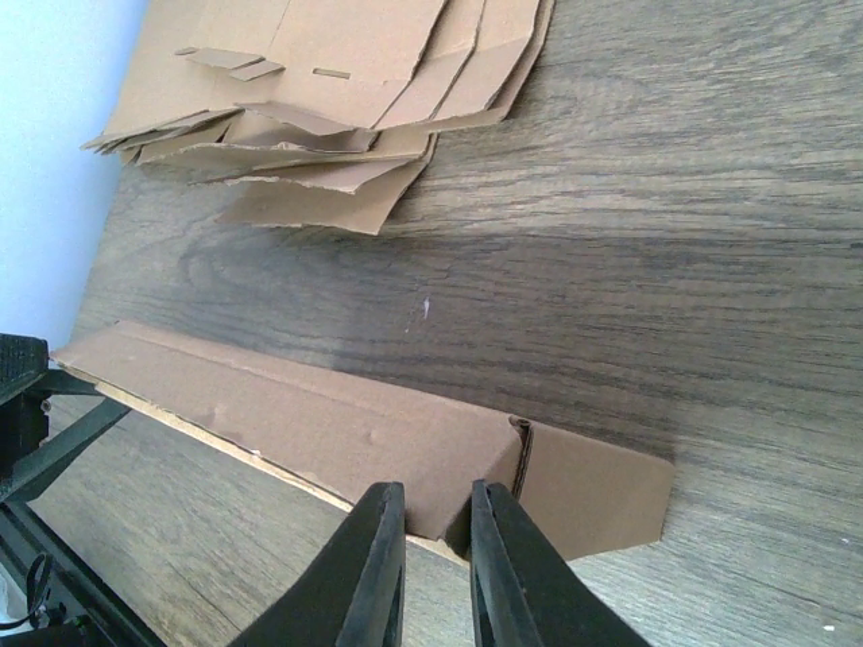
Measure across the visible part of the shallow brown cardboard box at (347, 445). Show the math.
True size: about 21.9 cm
Edge pixels: (83, 378), (661, 525)
Size in the image = sqrt((661 - 83)^2 + (525 - 378)^2) = 596 px
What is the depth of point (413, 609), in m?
0.26
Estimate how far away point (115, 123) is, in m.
0.62
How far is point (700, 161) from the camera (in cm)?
22.4
